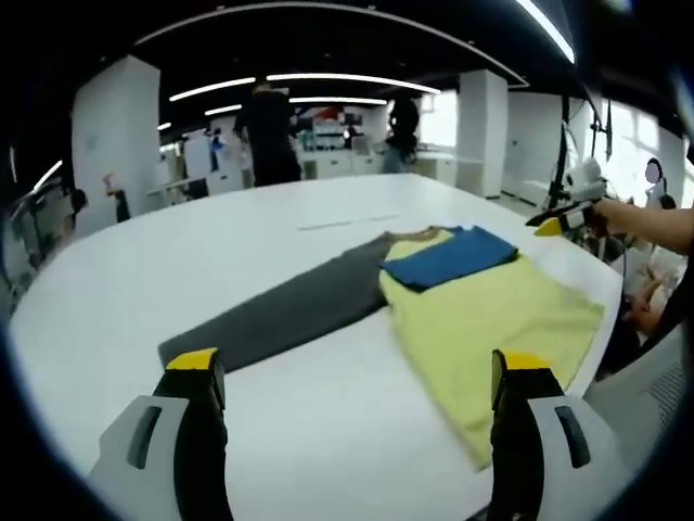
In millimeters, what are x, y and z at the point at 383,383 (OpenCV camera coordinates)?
(25, 120, 194)

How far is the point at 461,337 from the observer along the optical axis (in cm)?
23.6

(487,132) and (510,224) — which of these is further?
(487,132)

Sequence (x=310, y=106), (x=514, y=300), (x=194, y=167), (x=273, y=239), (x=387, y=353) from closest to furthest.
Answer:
1. (x=387, y=353)
2. (x=514, y=300)
3. (x=273, y=239)
4. (x=194, y=167)
5. (x=310, y=106)

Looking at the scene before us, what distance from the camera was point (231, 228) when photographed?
1.817ft

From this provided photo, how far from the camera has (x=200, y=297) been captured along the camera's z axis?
0.295 metres

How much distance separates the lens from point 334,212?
63.4 cm

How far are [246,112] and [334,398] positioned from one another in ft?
6.712

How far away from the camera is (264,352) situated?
0.220 metres

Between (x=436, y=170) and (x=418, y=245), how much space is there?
2.825m

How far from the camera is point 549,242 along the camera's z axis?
1.583 ft

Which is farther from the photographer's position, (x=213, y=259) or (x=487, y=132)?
(x=487, y=132)

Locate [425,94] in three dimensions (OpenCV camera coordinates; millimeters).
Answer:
(1780, -4194, 4733)

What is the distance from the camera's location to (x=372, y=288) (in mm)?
321

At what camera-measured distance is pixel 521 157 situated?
3.551 metres

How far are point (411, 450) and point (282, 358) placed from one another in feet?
0.513

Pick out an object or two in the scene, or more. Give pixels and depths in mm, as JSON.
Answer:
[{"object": "white table", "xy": [217, 249], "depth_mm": 444}]

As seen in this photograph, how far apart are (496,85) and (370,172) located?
3380 millimetres
